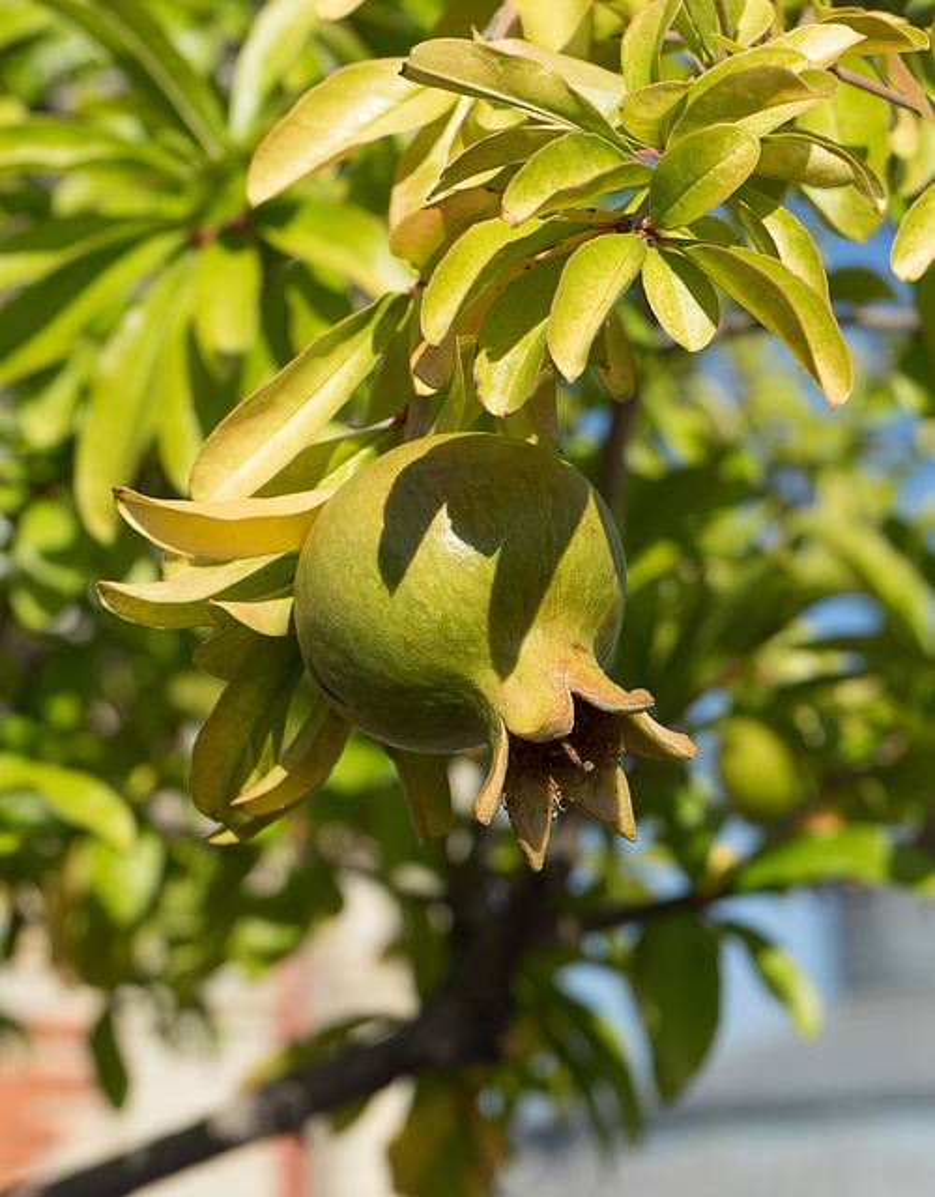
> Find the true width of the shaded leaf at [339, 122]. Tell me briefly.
My estimate is 1.7cm.
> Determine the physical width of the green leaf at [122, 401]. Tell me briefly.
2.0cm
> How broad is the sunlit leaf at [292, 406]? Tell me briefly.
Looks like 1.5cm.
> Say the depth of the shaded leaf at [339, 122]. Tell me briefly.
About 51.8cm from the camera.
